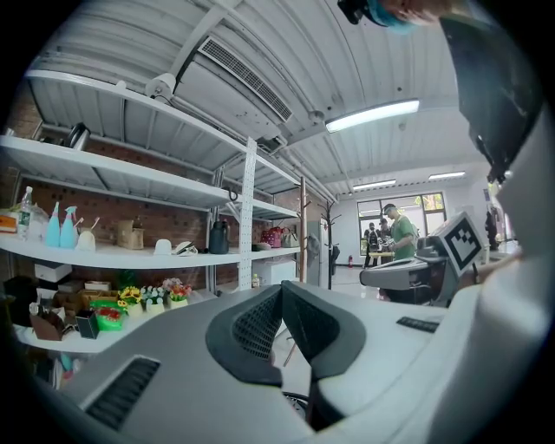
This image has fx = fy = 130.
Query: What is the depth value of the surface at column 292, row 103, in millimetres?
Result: 1420 mm
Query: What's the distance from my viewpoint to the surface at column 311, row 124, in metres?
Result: 1.804 m
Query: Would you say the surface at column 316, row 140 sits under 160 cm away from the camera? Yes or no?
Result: No
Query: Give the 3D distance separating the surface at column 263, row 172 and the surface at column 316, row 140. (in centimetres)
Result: 152.7 cm
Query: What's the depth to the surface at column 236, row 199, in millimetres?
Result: 869 mm
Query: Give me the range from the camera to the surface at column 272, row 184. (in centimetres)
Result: 170.5 cm
